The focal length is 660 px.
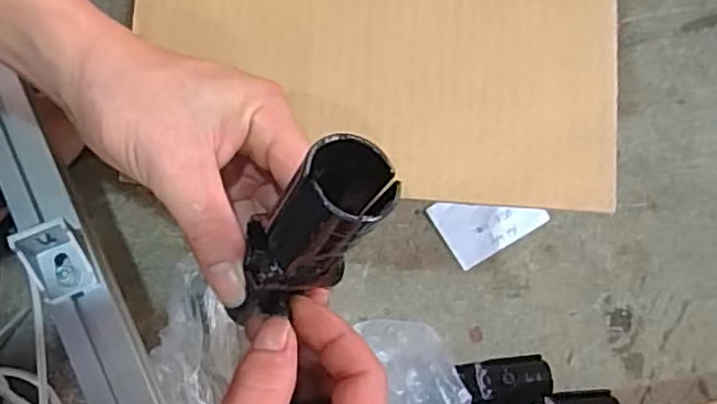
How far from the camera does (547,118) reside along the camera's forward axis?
14.69 inches

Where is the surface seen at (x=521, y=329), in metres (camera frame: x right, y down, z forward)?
(0.146, 0.116, 0.602)

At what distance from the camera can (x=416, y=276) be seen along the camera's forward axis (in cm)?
61.0

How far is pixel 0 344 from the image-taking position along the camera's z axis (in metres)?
0.557

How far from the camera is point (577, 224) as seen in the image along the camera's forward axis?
64.0cm

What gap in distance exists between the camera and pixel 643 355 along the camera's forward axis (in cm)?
60.5

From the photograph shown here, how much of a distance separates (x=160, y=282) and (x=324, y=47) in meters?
0.316

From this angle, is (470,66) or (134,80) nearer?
(134,80)

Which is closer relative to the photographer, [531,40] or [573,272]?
[531,40]

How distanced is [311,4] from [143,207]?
12.48 inches

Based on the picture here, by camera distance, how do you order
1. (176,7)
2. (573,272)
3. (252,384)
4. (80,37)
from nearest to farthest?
(252,384) → (80,37) → (176,7) → (573,272)

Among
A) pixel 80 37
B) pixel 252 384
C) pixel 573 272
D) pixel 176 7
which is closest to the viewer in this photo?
pixel 252 384

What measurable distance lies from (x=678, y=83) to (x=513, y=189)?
1.385ft

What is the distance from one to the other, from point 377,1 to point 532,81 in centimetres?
9.5

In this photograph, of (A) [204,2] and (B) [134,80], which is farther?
(A) [204,2]

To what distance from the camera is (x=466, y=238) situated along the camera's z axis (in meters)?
0.623

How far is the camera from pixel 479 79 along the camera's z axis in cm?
36.7

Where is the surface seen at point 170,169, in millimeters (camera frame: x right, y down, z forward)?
(-75, -13, 259)

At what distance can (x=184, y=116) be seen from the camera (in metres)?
0.267

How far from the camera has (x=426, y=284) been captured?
609 mm

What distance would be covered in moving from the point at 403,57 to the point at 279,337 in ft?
0.569

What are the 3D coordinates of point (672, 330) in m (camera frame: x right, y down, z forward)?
(0.285, 0.118, 0.615)

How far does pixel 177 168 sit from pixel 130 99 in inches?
1.33
